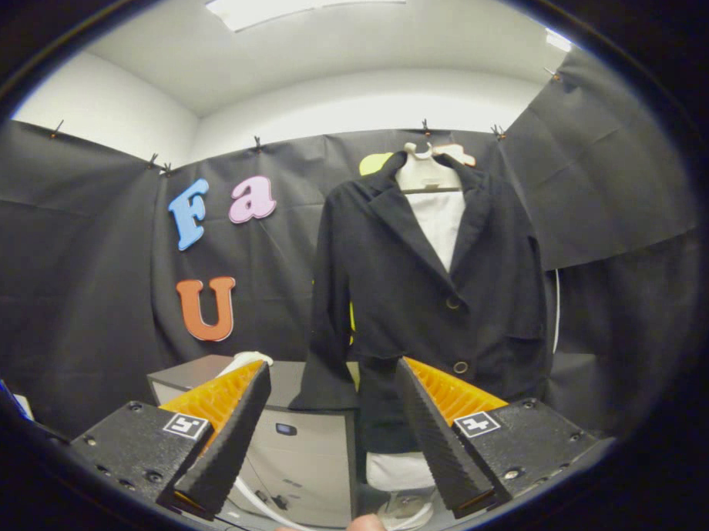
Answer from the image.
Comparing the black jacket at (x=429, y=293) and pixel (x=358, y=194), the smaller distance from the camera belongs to the black jacket at (x=429, y=293).
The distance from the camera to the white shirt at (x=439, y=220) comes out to 43 cm.
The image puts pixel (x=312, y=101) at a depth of 114 cm.
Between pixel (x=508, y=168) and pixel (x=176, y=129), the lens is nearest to pixel (x=508, y=168).
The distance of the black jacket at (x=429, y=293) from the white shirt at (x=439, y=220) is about 16 cm.
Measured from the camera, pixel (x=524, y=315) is 36 cm away.
